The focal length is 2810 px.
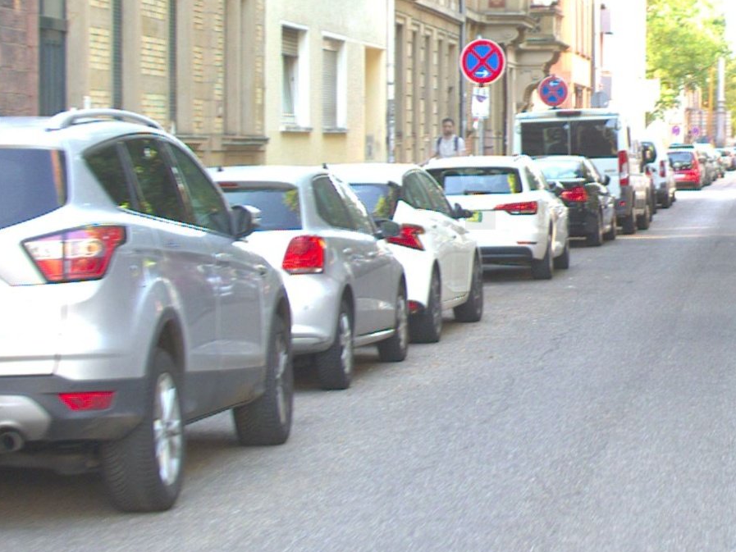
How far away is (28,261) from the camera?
11.2 meters

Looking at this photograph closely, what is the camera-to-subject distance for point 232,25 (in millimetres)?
34553

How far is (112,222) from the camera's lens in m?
11.4

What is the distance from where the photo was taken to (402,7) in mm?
48278

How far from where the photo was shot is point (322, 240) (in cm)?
1785

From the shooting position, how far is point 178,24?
31672mm

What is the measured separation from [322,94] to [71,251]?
30426 millimetres

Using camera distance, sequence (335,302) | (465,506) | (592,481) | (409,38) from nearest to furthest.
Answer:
(465,506)
(592,481)
(335,302)
(409,38)

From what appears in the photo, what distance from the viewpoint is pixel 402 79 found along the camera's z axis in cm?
4965

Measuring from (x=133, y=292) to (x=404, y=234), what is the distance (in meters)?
8.68

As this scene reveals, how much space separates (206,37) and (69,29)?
6.28m

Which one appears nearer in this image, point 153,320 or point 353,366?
point 153,320

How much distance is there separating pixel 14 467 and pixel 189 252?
4.06ft

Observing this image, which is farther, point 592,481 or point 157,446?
point 592,481

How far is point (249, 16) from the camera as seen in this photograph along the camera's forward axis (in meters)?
35.2

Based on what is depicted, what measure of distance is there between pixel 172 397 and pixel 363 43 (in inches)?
1334

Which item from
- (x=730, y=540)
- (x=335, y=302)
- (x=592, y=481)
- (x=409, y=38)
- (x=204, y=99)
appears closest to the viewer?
(x=730, y=540)

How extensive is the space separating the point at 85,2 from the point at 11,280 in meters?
17.7

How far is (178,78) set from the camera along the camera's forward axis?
3160cm

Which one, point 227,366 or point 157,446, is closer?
point 157,446

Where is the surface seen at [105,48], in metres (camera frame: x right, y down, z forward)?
(-2.66, -2.29, 28.62)

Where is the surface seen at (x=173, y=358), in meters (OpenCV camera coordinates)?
(-0.79, 0.33, 11.48)

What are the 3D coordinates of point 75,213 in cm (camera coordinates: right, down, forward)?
(-117, -25, 1133)
